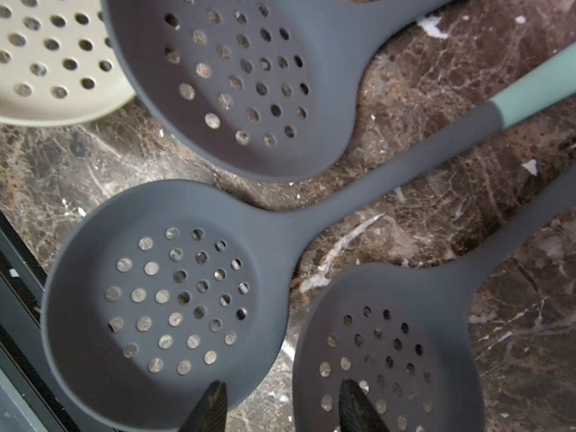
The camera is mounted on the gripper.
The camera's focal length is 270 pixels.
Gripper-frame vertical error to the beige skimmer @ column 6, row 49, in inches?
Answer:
The TCP, moving up or down in the end effector's frame to center on the beige skimmer @ column 6, row 49, needs to go 4.2 in up.
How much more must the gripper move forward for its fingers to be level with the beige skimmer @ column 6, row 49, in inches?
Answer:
2.9 in more.
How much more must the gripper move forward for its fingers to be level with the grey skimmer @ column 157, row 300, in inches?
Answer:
1.5 in more.
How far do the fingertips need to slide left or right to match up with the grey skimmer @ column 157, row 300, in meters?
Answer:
0.059 m left to line up with the grey skimmer @ column 157, row 300.
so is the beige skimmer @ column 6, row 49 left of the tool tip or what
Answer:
yes
